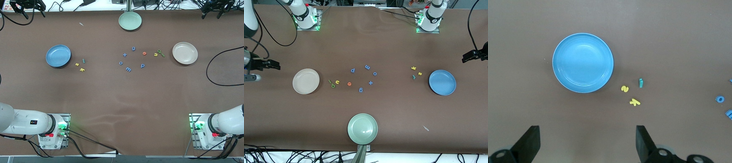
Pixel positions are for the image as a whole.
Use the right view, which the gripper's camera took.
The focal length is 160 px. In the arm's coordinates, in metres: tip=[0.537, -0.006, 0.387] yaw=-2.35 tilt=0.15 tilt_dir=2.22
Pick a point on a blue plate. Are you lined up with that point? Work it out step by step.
Blue plate: pixel (583, 62)
Where the gripper would land: (598, 58)
Gap right in the picture ≈ -0.050 m
Gap up in the picture ≈ -0.016 m
Picture right, in the arm's axes = (cos(yaw), sin(yaw)) = (cos(-2.35), sin(-2.35)) = (-0.703, -0.711)
Picture up, in the arm's axes = (-sin(yaw), cos(yaw)) = (0.711, -0.703)
Move = gap right × picture right + gap up × picture up = -0.050 × (-0.703, -0.711) + (-0.016) × (0.711, -0.703) = (0.024, 0.047) m
Target = tip + move = (0.537, -0.006) + (0.024, 0.047) = (0.561, 0.041) m
Length of the move = √(0.024² + 0.047²) = 0.053 m
Lined up (within 0.02 m)? 0.053 ≥ 0.02, so no
